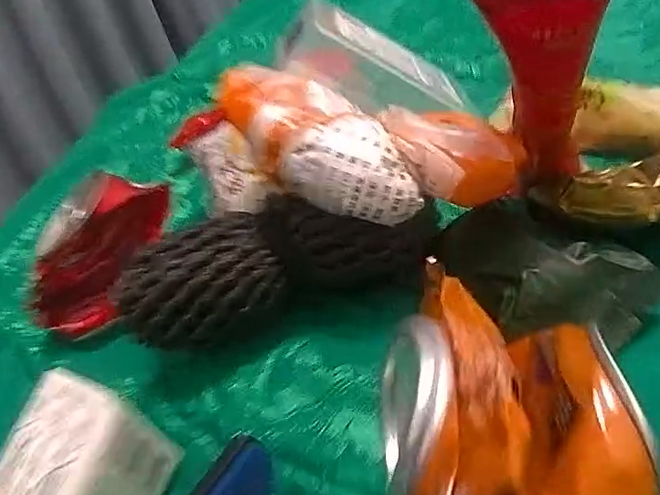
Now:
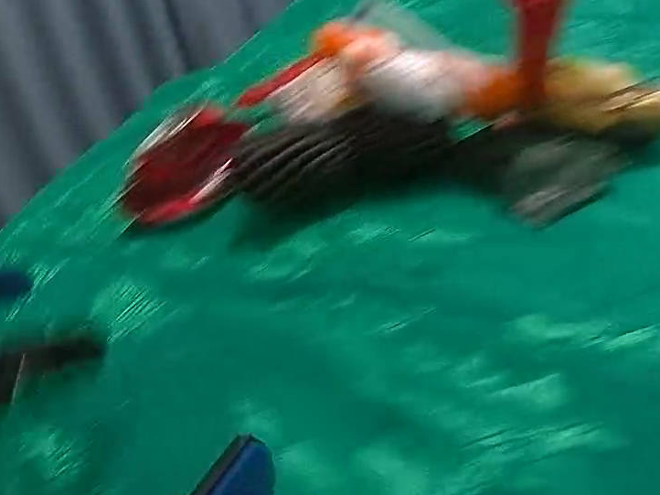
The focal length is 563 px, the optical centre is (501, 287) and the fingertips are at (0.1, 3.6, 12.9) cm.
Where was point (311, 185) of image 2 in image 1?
[227, 323]
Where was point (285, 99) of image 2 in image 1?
[213, 157]
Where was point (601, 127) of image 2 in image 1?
[651, 214]
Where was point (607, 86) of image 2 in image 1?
[650, 124]
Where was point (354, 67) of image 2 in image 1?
[279, 147]
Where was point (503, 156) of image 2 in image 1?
[509, 274]
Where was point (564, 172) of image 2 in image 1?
[597, 297]
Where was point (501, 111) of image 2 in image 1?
[504, 198]
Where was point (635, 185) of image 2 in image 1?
out of view
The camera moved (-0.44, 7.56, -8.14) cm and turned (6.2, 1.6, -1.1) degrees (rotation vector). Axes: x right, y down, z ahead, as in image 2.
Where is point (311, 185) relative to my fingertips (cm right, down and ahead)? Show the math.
In image 1: (227, 323)
Lens distortion: significant, but it mostly cancels in the depth
Without the rotation = (227, 323) rotated by (-6.2, -1.6, 1.1) degrees = (202, 380)
Parallax in y = 380 - 185 = 195 px
Pixels from centre = 380 - 287 = 93 px
Depth = (focal length × move down - pixels from centre × move ahead) / parallax = (563 × 7.56 - 93 × (-8.14)) / 195 = (4256.28 - (-757.02)) / 195 = 5013.3 / 195 = 25.7 cm
Right of the camera ≈ -9.2 cm
Down from the camera ≈ -4.9 cm
From the fingertips = (right, down, depth) - fingertips = (-9.2, -4.9, 25.7) - (0.1, 3.6, 12.9) = (-9.3, -8.5, 12.8) cm
If I closed now, would that point be between the fingertips? no
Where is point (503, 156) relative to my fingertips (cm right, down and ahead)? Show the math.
In image 1: (509, 274)
Lens distortion: small
Without the rotation = (509, 274) rotated by (-6.2, -1.6, 1.1) degrees = (493, 335)
Parallax in y = 335 - 156 = 179 px
Pixels from centre = 335 - 287 = 48 px
Depth = (focal length × move down - pixels from centre × move ahead) / parallax = (563 × 7.56 - 48 × (-8.14)) / 179 = (4256.28 - (-390.72)) / 179 = 4647 / 179 = 26.0 cm
Right of the camera ≈ 0.1 cm
Down from the camera ≈ -6.2 cm
From the fingertips = (right, down, depth) - fingertips = (0.1, -6.2, 26.0) - (0.1, 3.6, 12.9) = (0.0, -9.8, 13.1) cm
If I closed now, would that point be between the fingertips? no
